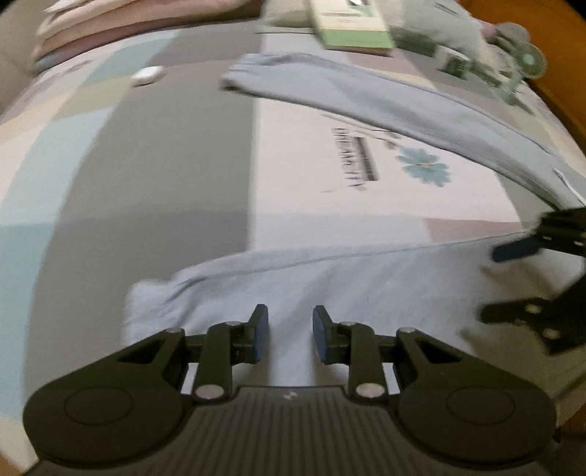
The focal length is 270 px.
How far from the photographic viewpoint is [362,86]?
1.254 feet

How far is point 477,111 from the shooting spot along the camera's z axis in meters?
0.39

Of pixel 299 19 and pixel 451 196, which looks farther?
pixel 299 19

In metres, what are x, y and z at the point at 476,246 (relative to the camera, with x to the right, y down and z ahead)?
(0.199, 0.001, 0.238)

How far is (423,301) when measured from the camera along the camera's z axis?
208mm

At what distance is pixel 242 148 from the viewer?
11.30 inches

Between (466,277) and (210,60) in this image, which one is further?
(210,60)

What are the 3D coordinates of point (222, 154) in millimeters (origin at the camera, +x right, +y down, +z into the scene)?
(-73, -100, 281)

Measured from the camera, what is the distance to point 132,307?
18.8 cm

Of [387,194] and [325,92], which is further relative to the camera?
[325,92]

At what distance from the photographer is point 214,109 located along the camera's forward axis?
32.6 cm

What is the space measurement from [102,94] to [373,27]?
0.60 metres

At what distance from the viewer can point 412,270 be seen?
222mm

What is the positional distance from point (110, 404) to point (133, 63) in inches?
26.00

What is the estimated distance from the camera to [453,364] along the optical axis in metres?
0.06

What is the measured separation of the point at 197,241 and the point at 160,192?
77 millimetres

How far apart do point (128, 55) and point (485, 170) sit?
2.633 feet
